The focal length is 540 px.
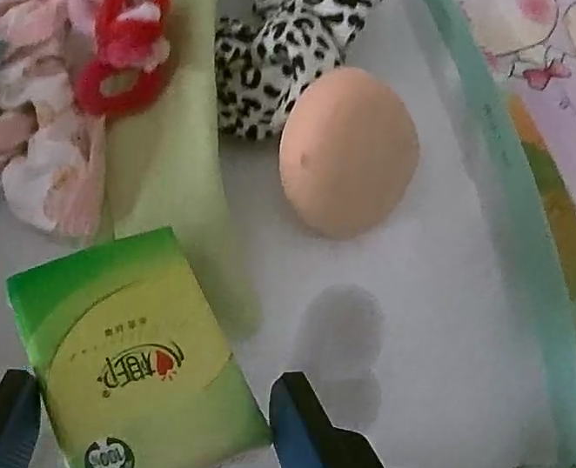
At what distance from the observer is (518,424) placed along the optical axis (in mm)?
162

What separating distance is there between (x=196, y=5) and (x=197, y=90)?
0.031 metres

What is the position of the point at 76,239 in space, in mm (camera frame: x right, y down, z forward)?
(-62, 2, 149)

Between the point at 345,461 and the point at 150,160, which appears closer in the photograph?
the point at 345,461

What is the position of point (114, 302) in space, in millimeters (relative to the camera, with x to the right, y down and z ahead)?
(-39, 16, 116)

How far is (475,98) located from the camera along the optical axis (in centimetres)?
18.6

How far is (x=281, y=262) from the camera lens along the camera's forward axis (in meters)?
0.167

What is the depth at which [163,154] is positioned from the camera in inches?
6.07

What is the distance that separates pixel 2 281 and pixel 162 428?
7.8 cm

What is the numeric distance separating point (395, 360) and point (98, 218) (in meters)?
0.101

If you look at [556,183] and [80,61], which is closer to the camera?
[80,61]

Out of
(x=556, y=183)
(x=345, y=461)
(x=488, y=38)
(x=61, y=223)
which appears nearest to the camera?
(x=345, y=461)

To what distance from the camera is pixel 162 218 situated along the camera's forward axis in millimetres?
149

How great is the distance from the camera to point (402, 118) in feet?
0.516

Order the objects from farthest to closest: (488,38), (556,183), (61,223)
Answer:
(488,38) → (556,183) → (61,223)

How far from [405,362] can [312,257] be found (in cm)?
4.5

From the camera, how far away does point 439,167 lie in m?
0.191

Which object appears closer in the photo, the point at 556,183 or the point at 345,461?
the point at 345,461

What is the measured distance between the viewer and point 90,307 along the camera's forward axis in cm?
11.4

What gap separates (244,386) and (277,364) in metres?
0.040

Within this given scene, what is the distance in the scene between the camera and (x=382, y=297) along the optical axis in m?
0.170

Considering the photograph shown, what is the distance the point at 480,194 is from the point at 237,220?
9.0 centimetres

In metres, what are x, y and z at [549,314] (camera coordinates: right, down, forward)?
(0.087, 0.025, 0.159)
